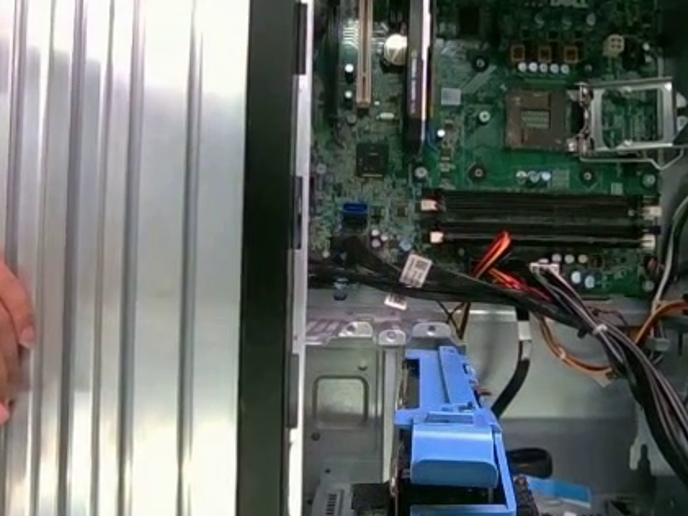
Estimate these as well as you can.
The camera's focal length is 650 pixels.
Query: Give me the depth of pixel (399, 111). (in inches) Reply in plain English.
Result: Pixel (399, 111) appears at a camera distance of 16.9 in.
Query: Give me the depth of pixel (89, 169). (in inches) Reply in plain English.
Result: Pixel (89, 169) appears at a camera distance of 17.9 in.
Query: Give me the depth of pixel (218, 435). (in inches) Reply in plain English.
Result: Pixel (218, 435) appears at a camera distance of 17.5 in.
